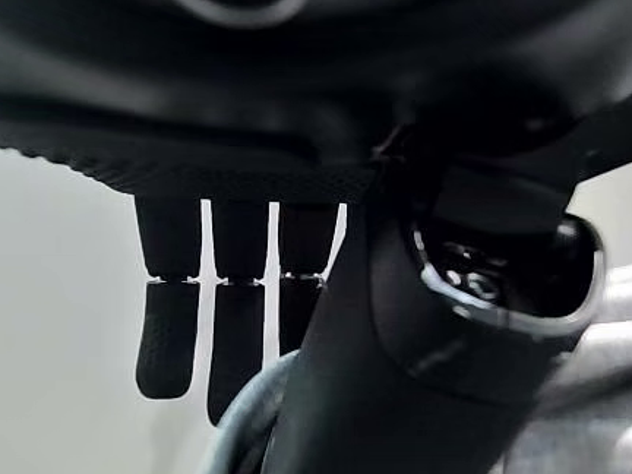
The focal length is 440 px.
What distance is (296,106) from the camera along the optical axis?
0.191 feet

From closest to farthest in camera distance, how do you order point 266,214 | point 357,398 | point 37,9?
point 37,9, point 357,398, point 266,214

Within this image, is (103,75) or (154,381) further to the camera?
(154,381)

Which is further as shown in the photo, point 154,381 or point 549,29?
point 154,381

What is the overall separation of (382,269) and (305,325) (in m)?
0.093

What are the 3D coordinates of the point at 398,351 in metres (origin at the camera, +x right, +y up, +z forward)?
(0.011, -0.016, 0.061)

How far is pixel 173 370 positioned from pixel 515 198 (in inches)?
4.82

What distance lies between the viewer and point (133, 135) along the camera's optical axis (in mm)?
61

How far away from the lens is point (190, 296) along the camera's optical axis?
0.152 meters

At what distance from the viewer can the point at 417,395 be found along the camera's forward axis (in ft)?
0.206

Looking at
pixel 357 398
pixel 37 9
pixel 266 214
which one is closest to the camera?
pixel 37 9

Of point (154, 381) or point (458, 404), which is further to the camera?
point (154, 381)

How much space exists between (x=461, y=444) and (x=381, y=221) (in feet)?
0.123

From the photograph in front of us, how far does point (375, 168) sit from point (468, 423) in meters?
0.042

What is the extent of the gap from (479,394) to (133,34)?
6.3 centimetres

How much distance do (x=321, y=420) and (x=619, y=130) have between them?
62mm

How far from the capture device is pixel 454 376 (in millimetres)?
60

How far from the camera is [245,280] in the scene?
0.156 metres

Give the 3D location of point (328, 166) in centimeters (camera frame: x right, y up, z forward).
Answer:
(0.2, 1.1, 7.0)

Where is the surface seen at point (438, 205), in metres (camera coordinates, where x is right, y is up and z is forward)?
(0.017, 0.004, 0.062)

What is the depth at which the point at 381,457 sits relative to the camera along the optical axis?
0.072 m

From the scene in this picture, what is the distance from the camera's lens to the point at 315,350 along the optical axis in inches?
2.97

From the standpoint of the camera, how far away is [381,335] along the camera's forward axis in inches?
2.43
